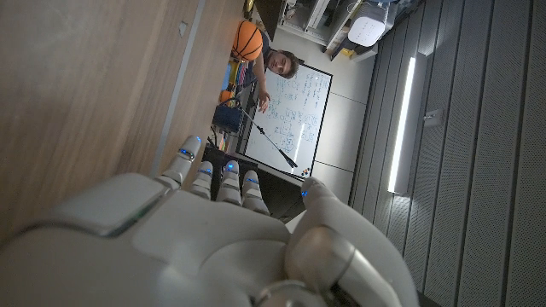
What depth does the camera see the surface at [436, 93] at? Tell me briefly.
About 1.62 m from the camera.
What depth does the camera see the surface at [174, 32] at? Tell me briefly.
About 0.22 m from the camera.
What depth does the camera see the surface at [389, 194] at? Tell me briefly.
About 1.85 m from the camera.
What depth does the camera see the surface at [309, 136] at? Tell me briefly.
About 2.14 m from the camera.
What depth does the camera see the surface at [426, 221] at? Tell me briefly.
About 1.46 m from the camera.
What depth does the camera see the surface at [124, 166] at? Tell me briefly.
About 0.19 m from the camera.
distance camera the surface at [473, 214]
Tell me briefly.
I'd estimate 1.19 m.
